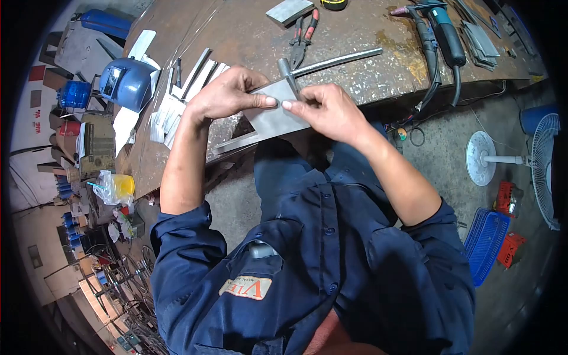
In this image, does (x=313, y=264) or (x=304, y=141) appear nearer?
(x=313, y=264)

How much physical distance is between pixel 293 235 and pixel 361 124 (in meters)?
0.211

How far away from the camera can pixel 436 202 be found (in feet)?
0.786

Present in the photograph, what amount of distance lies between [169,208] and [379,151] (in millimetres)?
360

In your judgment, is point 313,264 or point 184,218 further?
point 184,218

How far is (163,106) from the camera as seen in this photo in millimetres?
415

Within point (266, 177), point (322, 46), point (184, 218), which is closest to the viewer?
point (184, 218)

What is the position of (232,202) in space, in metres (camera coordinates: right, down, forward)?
(-0.379, 0.175, 1.199)

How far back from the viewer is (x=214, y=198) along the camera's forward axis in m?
1.237

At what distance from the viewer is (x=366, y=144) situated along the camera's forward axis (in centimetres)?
24.1

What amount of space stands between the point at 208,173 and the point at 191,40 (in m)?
0.913

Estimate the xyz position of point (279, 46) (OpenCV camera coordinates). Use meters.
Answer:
(-0.021, -0.306, 0.348)

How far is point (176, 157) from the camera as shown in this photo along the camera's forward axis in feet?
0.836

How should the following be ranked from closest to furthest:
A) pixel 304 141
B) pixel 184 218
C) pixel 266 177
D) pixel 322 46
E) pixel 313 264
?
1. pixel 313 264
2. pixel 184 218
3. pixel 322 46
4. pixel 266 177
5. pixel 304 141

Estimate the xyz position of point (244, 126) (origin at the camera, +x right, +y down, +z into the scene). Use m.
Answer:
(-0.099, -0.115, 0.396)

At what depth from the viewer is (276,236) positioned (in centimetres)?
27.6

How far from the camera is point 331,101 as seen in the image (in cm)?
23.2

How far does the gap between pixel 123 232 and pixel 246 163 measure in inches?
72.16

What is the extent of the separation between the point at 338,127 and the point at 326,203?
16.5 centimetres

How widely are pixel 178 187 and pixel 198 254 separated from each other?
0.115 meters

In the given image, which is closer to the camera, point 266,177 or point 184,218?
point 184,218

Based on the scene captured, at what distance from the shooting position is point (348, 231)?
0.280 metres

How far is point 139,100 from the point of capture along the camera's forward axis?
0.450 meters
